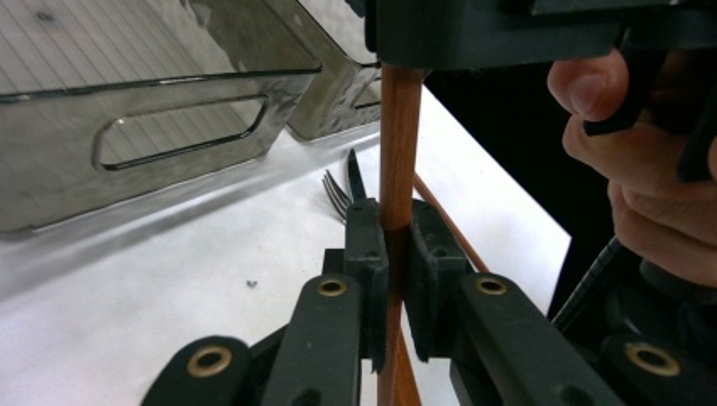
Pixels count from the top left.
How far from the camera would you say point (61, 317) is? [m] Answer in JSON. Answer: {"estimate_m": 0.140}
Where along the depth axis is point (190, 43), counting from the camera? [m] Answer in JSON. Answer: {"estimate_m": 0.266}
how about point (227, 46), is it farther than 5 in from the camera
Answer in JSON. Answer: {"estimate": true}
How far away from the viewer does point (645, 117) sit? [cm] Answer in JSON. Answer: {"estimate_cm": 11.1}
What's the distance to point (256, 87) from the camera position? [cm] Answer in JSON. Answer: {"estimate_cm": 17.4}
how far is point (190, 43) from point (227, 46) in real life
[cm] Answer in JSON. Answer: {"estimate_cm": 4.2}
